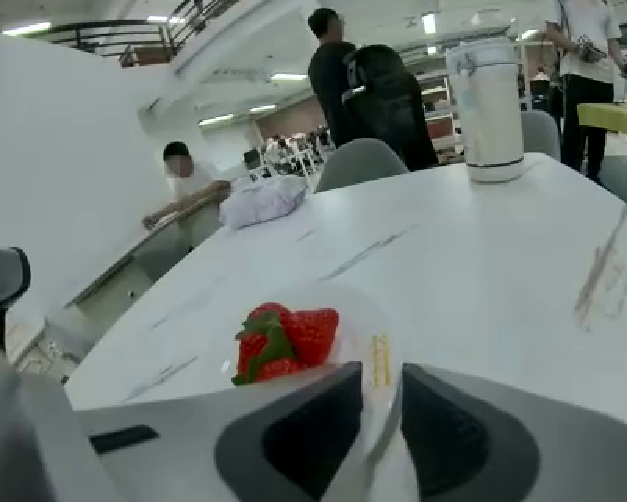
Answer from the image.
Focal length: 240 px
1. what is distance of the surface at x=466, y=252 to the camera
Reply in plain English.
It's roughly 16.8 centimeters from the lens.
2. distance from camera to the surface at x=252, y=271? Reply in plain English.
Around 31.5 centimeters.
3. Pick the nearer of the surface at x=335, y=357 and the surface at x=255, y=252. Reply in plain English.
The surface at x=335, y=357 sits closer.
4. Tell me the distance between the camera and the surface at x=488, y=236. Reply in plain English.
Depth: 17.1 centimeters.
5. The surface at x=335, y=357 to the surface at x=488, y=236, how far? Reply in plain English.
Just about 16.5 centimeters.
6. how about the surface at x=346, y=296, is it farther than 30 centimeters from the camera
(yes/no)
No
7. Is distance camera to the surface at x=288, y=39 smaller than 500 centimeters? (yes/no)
Yes
